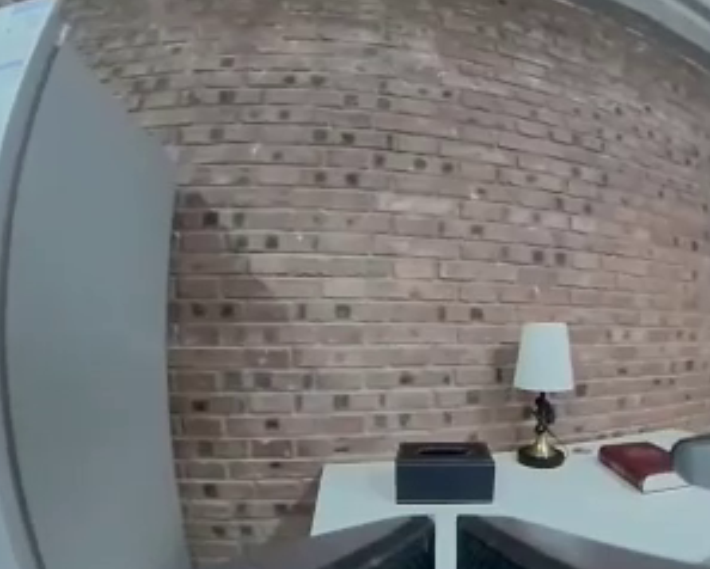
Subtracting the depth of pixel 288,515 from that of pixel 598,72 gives 18.5 cm.
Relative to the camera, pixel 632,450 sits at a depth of 67.0 cm.
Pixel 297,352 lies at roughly 90.9 cm from the camera.
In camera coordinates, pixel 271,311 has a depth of 91.8 cm.
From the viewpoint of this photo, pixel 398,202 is 96.0 cm away.
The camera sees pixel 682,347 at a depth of 94.9 cm.
